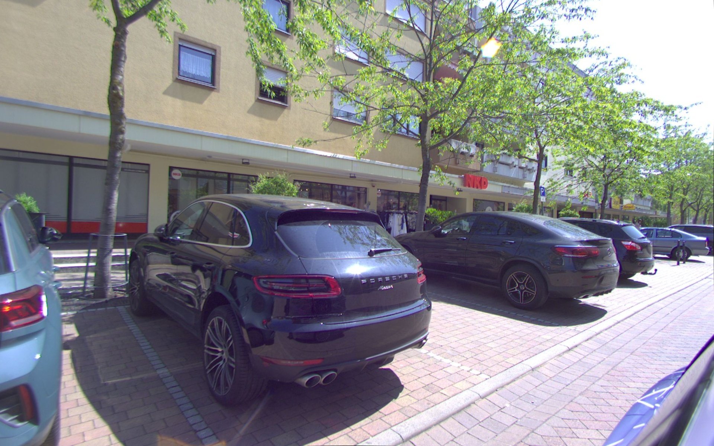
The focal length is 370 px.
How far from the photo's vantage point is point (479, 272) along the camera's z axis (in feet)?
22.8

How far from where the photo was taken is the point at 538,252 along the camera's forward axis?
19.7ft

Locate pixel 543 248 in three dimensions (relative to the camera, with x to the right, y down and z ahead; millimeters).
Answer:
(3109, 462, 6013)

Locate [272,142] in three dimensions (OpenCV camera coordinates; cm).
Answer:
(-300, -274, 1389)

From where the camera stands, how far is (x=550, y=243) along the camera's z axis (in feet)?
19.7

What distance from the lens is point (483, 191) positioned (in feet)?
70.0

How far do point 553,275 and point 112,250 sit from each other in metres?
6.99

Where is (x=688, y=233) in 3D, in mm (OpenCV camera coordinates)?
(15413, 645, 16945)

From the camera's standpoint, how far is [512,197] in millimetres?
25292

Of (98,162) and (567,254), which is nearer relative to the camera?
(567,254)

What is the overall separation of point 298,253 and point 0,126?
948 cm

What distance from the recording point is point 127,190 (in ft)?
36.4

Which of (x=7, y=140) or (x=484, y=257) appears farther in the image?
(x=7, y=140)

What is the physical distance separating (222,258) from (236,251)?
0.49 feet

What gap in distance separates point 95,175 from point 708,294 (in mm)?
15871

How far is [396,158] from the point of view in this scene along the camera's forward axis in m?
18.1

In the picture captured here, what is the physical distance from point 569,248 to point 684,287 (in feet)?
20.1

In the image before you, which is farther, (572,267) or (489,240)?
(489,240)

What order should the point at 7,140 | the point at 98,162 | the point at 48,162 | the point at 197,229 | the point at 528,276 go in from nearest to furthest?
the point at 197,229 < the point at 528,276 < the point at 7,140 < the point at 48,162 < the point at 98,162

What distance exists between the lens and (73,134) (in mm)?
9024

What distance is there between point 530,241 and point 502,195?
19.6 m

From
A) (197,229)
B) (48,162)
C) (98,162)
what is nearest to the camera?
(197,229)

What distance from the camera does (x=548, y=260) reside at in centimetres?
592
